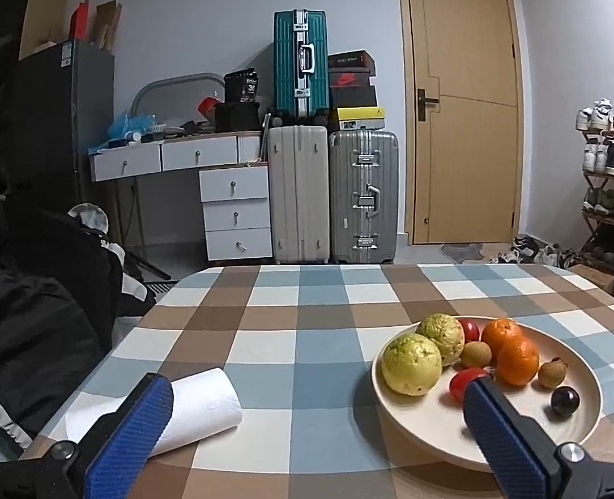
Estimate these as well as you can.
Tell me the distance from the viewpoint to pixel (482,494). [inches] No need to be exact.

about 7 inches

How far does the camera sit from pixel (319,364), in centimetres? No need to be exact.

about 36 centimetres

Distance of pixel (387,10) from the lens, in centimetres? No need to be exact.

about 240 centimetres

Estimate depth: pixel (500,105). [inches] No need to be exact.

about 104 inches

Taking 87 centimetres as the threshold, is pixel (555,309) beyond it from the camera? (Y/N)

N

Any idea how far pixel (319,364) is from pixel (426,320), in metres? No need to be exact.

about 0.12 metres

